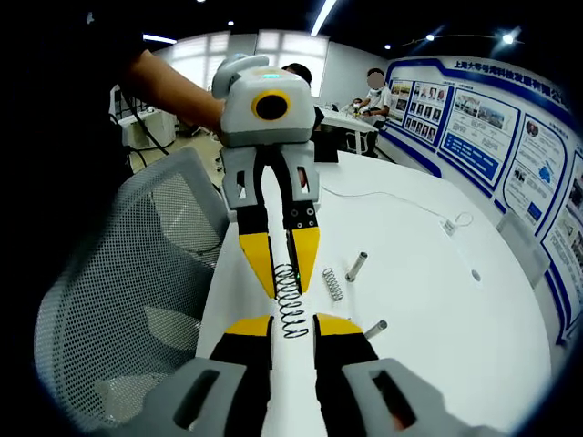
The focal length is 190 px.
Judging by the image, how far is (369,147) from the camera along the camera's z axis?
244.5 centimetres

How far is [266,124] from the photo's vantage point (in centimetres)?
13.4

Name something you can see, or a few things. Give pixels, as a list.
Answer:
- mesh chair [127,273]

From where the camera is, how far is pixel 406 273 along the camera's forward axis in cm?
31.1

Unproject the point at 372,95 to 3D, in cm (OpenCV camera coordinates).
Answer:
(111.6, -189.2, 214.6)

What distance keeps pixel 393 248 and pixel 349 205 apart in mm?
157

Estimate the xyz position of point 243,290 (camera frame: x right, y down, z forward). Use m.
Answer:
(-0.072, 0.091, 0.250)

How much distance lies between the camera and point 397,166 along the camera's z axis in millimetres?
831

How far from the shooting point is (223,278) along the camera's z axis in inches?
10.22

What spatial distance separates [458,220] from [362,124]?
1892 mm

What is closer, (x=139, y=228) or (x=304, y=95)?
(x=304, y=95)

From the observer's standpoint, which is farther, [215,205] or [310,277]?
[215,205]

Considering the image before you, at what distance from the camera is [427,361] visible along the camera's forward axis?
17.7 cm

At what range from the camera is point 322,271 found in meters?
0.295

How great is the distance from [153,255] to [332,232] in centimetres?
31.7

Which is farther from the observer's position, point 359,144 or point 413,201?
point 359,144

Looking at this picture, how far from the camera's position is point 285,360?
183mm

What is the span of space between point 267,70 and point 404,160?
3862 millimetres
